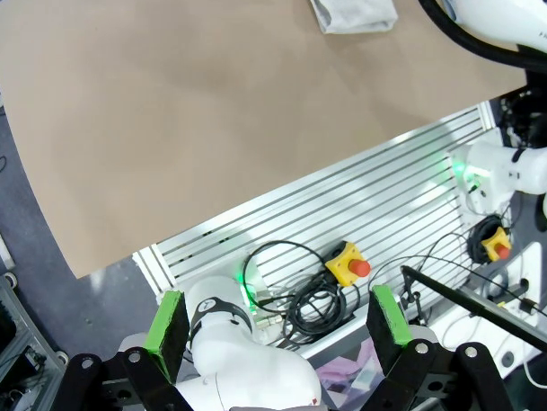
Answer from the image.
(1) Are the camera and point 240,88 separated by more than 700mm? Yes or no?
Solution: No
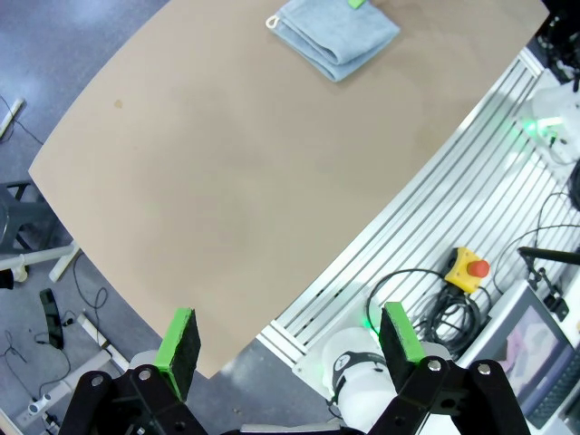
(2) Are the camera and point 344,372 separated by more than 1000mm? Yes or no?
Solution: No
